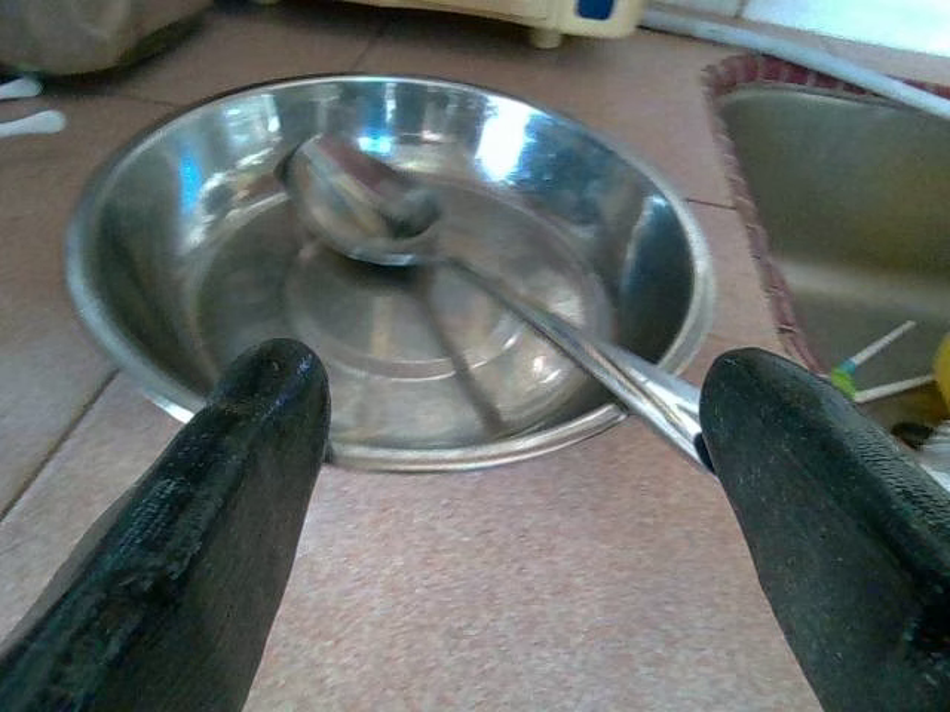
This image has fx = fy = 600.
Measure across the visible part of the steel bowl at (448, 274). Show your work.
Physical size ≈ 16.8 cm
Opposite edges: (67, 262), (712, 284)
Size in the image = √((712 − 67)² + (284 − 262)²) = 645 px
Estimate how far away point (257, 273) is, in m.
0.184
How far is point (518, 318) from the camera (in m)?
0.182
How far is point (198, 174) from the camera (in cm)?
18.6
